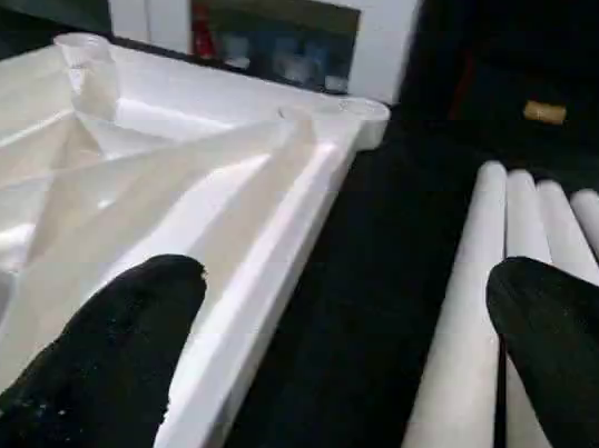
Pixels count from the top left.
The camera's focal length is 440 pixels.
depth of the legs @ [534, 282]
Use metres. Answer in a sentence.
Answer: Relative to the camera, the legs @ [534, 282] sits at a depth of 0.082 m.
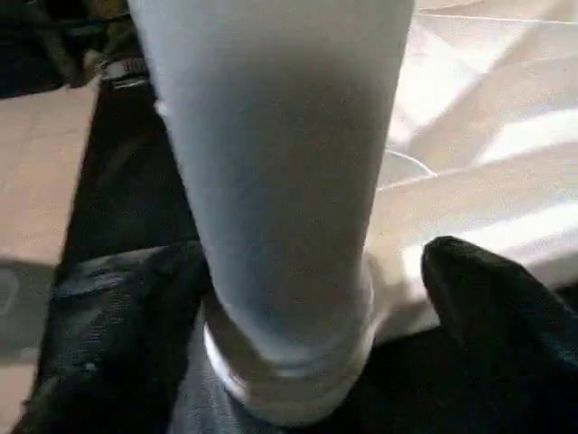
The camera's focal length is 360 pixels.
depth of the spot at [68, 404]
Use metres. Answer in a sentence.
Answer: Relative to the camera, the spot at [68, 404] sits at a depth of 0.054 m.
